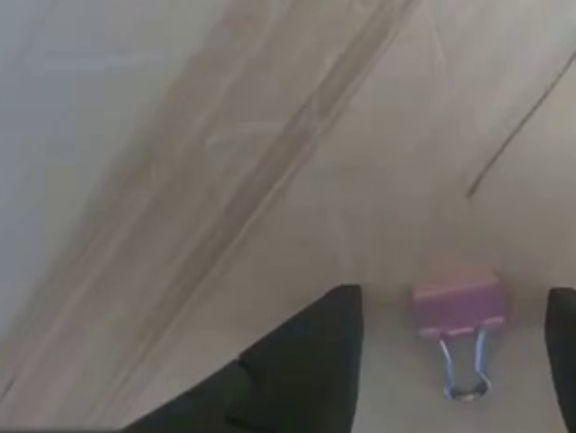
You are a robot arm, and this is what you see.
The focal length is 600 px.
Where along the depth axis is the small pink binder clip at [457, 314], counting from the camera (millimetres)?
98 millimetres
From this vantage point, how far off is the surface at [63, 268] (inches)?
4.1 inches
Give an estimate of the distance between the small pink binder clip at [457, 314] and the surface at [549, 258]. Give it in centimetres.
1.8 centimetres
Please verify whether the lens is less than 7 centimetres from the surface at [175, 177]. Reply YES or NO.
NO
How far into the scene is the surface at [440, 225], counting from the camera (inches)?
3.7 inches
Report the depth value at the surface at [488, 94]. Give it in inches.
3.5 inches
